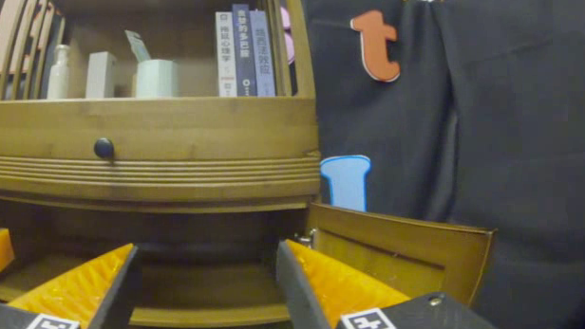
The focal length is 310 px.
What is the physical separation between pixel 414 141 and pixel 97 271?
1010mm

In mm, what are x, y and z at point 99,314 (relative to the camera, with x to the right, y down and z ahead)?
(-59, 62, 78)

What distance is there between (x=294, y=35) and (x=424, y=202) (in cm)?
79.8

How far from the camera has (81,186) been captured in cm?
30.6

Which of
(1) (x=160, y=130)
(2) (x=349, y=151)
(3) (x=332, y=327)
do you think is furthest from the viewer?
(2) (x=349, y=151)

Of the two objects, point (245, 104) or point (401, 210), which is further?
point (401, 210)

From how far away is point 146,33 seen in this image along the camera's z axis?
2.072 ft

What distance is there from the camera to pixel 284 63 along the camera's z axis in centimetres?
52.7

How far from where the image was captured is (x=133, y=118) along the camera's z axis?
0.33 m

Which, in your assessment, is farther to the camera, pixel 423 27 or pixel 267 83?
pixel 423 27

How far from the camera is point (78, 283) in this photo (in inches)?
3.69

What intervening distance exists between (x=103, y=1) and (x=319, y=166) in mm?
673

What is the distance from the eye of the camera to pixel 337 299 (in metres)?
0.11

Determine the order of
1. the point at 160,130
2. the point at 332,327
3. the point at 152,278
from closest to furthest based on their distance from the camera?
1. the point at 332,327
2. the point at 160,130
3. the point at 152,278

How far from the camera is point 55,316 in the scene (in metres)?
0.07

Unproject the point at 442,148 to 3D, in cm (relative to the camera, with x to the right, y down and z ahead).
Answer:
(54.2, -4.3, 101.0)

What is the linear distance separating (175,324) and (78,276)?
39.2 centimetres

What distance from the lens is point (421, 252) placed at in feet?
0.72

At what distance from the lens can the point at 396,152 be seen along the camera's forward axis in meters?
0.96

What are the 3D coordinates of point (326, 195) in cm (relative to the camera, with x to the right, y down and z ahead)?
(10.2, 10.5, 89.8)

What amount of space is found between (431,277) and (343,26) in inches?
38.89

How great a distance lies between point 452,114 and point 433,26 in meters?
0.44

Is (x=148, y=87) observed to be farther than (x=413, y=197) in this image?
No
